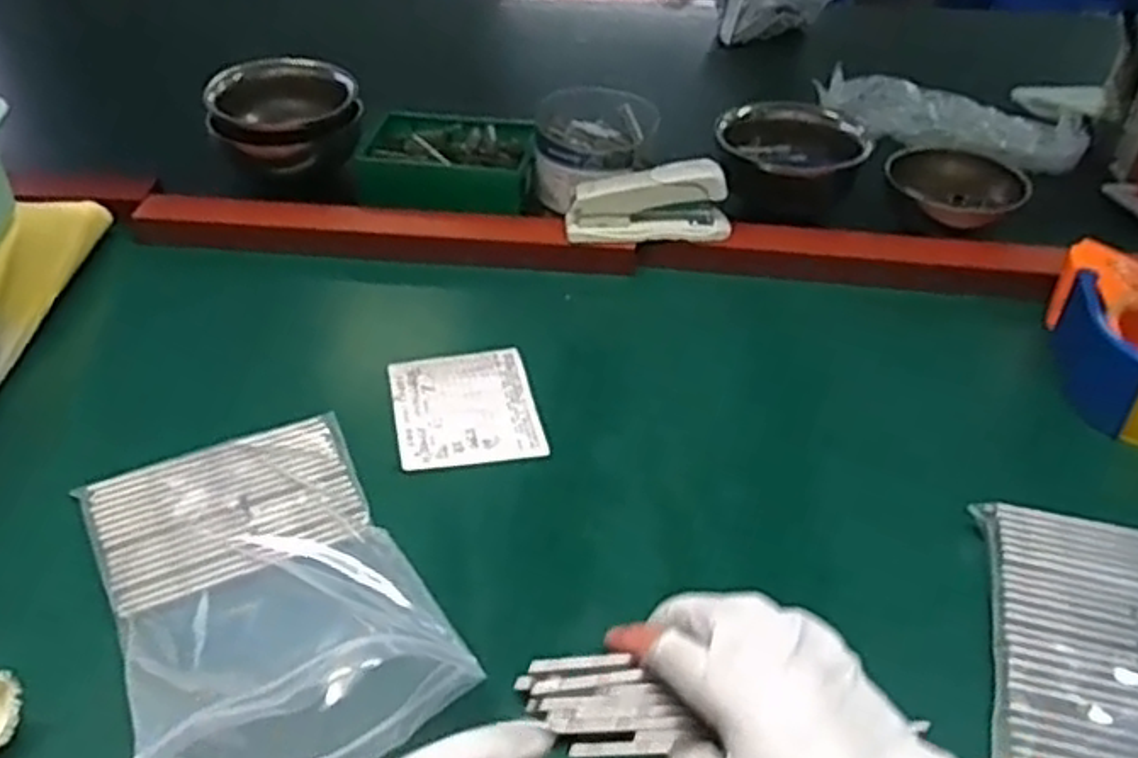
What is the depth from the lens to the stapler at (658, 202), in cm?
74.4
